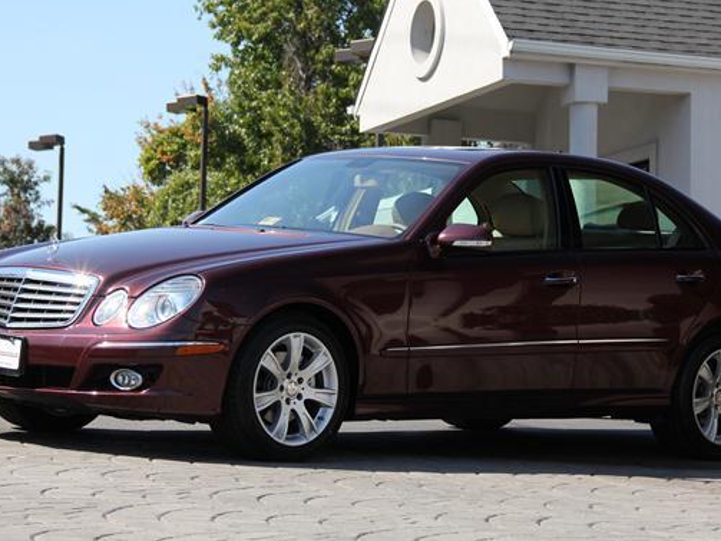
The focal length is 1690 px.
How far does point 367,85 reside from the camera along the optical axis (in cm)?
2552

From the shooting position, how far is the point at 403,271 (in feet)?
27.5

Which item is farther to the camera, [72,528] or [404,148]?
[404,148]

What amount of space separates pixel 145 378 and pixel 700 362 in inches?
130

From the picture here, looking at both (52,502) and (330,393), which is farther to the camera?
(330,393)

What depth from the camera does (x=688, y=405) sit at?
370 inches

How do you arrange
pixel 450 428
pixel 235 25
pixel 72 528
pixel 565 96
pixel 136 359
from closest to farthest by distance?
pixel 72 528, pixel 136 359, pixel 450 428, pixel 565 96, pixel 235 25

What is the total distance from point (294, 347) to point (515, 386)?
1.36m

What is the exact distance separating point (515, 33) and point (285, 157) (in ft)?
112

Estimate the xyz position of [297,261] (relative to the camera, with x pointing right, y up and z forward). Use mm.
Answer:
(-301, 41, 8066)

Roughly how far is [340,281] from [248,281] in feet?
1.64

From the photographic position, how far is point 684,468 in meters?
9.02

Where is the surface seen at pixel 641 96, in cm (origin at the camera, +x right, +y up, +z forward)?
(351, 217, 2106)

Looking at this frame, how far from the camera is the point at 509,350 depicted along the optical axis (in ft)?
28.5

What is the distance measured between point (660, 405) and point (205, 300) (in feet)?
9.53

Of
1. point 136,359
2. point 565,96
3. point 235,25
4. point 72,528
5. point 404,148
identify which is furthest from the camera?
point 235,25

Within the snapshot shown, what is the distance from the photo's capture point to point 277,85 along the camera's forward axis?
5564cm

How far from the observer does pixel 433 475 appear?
25.6ft

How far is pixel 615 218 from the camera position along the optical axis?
9.45 metres

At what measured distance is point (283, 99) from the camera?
2091 inches

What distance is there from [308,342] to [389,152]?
176 centimetres

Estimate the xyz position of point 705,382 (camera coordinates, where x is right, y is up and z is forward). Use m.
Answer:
(1.95, -0.63, 9.50)

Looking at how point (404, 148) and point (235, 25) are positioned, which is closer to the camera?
point (404, 148)
